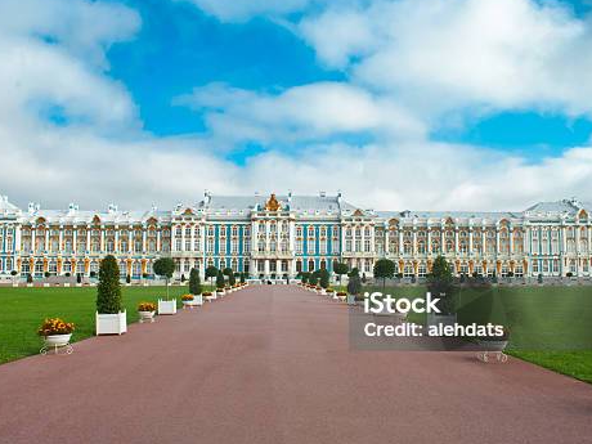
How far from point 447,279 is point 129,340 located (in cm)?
878

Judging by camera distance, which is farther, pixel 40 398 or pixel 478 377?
pixel 478 377

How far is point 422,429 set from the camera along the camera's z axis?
24.0 ft

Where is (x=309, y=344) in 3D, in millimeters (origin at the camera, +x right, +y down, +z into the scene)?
(335, 3065, 15423)

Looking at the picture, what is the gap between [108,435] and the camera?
6.87 metres

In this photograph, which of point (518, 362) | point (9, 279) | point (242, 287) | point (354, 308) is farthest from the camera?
point (9, 279)

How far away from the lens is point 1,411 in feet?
26.1

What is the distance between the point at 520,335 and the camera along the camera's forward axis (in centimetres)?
1721

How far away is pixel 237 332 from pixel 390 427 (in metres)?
10.9

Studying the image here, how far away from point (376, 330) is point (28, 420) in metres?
12.9

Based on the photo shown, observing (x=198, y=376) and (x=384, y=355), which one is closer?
(x=198, y=376)

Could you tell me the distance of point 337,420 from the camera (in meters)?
7.69

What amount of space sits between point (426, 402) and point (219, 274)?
38.6 metres

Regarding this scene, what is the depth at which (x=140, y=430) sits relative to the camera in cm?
708

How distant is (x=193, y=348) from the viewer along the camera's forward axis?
14374 mm

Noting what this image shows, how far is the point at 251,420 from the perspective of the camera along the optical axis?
24.9 feet

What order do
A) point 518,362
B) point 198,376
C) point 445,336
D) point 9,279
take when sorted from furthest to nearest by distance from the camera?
point 9,279 → point 445,336 → point 518,362 → point 198,376

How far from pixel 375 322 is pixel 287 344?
680 centimetres

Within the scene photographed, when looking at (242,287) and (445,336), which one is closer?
(445,336)

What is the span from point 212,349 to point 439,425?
759cm

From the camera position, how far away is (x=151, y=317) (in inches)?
842

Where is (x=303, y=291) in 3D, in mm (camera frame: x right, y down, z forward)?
(594, 5962, 52715)

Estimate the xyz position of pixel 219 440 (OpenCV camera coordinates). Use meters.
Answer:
(-0.83, 2.38, 6.66)
